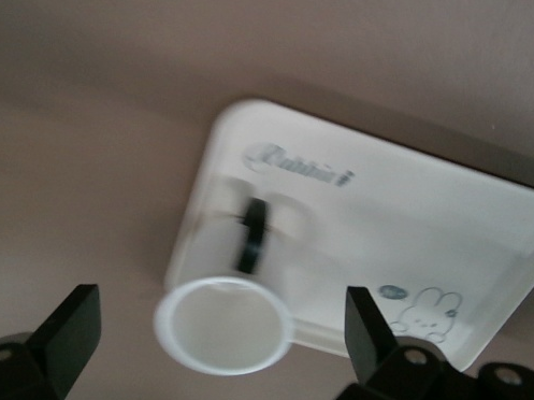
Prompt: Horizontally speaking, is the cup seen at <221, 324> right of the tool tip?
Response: nope

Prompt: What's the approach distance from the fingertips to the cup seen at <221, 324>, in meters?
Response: Approximately 0.168 meters.

